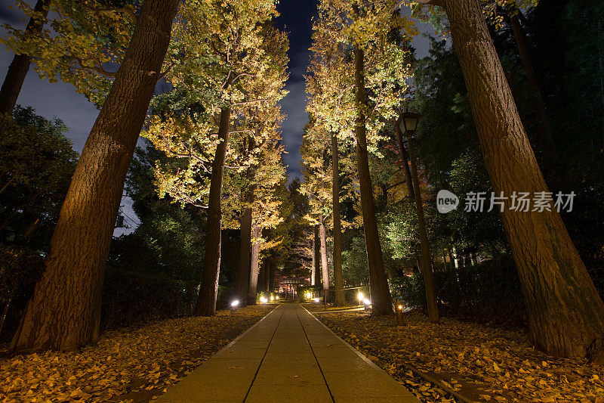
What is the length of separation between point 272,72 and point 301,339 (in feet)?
37.8

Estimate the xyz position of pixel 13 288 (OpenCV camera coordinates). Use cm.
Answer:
(-375, 113, 353)

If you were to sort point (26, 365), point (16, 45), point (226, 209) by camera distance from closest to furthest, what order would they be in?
point (26, 365)
point (16, 45)
point (226, 209)

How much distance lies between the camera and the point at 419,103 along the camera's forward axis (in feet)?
51.4

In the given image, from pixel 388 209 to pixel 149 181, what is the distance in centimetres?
1518

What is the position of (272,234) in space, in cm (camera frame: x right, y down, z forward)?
(-266, 296, 2417)

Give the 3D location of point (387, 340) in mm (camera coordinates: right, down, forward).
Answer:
(1516, 2458, 4797)

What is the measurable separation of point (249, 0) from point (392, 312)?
10.2 metres

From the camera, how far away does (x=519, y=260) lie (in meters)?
3.68

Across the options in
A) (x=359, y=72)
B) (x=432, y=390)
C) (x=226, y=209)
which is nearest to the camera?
(x=432, y=390)

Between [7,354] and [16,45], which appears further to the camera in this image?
[16,45]

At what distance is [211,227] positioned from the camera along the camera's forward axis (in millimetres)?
9094

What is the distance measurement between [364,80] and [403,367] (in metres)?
9.36

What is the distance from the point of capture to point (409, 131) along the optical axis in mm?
6996

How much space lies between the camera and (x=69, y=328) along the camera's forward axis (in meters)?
3.62

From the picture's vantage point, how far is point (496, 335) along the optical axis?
15.0 ft

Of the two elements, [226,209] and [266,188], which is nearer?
[226,209]

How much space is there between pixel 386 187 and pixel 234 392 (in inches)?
745

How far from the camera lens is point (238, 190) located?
45.7 ft

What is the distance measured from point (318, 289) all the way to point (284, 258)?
1068cm

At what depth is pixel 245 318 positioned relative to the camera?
8.80m

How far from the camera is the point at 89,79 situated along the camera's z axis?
20.1 ft

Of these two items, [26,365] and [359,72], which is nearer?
[26,365]
